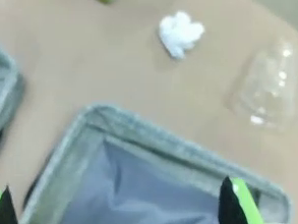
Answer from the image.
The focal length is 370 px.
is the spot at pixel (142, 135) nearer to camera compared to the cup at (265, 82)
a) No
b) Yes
b)
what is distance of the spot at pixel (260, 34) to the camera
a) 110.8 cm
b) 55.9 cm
b)
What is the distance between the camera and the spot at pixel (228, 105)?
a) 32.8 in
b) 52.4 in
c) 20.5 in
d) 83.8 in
c)
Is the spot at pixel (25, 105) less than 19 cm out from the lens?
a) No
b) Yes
a)
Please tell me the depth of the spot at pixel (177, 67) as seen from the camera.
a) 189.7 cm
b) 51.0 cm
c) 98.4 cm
b)
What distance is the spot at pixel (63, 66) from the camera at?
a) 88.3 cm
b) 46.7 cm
b)
